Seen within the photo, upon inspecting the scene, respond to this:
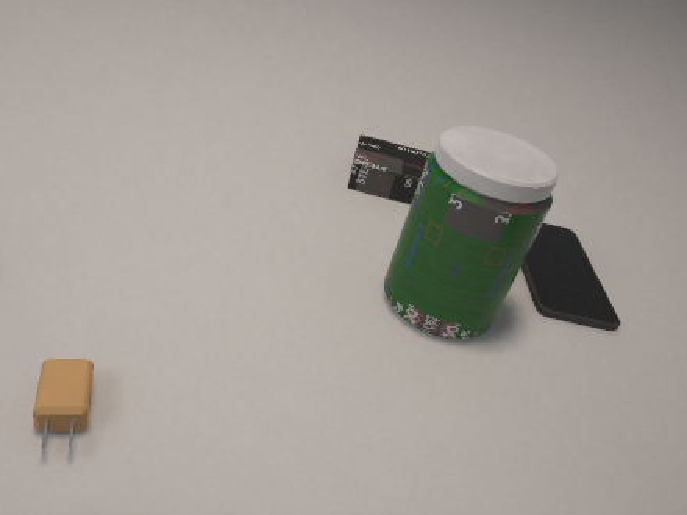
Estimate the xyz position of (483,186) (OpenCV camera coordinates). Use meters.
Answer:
(0.086, -0.044, 0.401)

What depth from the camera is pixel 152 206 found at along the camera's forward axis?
1.686ft

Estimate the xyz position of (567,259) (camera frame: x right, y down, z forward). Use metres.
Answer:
(0.200, 0.001, 0.591)

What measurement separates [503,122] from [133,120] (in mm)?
489

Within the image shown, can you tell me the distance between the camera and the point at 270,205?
1.835 feet

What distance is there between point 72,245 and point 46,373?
0.140m

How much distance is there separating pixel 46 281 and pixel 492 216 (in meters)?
0.295

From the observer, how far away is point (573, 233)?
634mm

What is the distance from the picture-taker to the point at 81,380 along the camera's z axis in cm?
33.9

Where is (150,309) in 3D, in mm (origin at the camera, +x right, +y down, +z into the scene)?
(-129, 35, 421)

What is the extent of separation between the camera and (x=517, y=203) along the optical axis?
1.339ft

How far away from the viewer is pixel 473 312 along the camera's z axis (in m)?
0.455

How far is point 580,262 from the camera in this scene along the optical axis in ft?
1.940

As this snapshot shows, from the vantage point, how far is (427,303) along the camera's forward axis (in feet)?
1.492

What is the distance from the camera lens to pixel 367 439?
38.3 centimetres
